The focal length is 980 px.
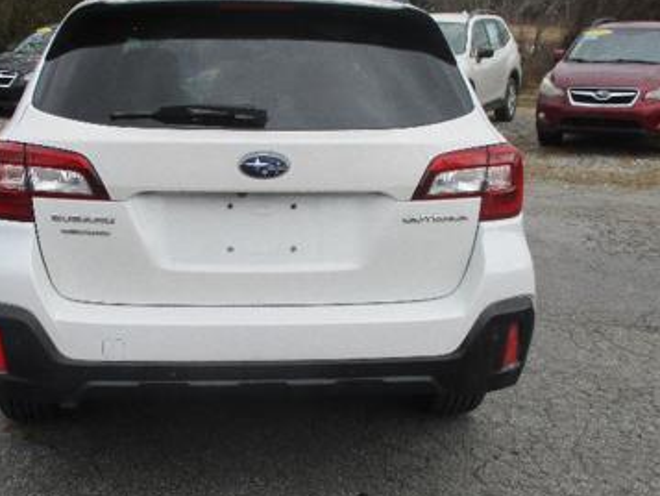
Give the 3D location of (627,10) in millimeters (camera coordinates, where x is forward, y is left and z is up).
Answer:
(25254, -7593, 6081)

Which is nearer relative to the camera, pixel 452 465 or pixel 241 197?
pixel 241 197

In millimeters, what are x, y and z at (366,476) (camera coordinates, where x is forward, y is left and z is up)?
(3653, -135, -846)

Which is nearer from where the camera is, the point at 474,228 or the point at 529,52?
the point at 474,228

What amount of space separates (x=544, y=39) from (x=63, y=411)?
83.9ft

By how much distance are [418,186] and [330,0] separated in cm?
81

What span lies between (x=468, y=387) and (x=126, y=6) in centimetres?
176

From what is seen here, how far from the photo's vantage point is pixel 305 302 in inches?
122

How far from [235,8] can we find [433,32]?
2.38ft

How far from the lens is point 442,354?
3.18 meters

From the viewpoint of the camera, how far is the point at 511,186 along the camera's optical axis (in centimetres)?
332

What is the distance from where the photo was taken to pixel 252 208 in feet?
10.00

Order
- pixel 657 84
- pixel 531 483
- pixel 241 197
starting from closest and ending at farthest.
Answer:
pixel 241 197 → pixel 531 483 → pixel 657 84

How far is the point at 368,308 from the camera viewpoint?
3131 mm

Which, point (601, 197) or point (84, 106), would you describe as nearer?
point (84, 106)

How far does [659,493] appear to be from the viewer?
11.8ft

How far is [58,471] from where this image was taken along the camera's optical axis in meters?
3.61

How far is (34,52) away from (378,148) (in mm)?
16609

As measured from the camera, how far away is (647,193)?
10349mm

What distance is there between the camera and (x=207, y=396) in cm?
309

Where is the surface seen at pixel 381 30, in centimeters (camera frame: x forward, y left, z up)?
(345, -18, 77)

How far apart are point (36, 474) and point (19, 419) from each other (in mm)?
274

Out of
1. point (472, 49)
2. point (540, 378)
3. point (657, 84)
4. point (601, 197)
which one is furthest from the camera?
point (472, 49)
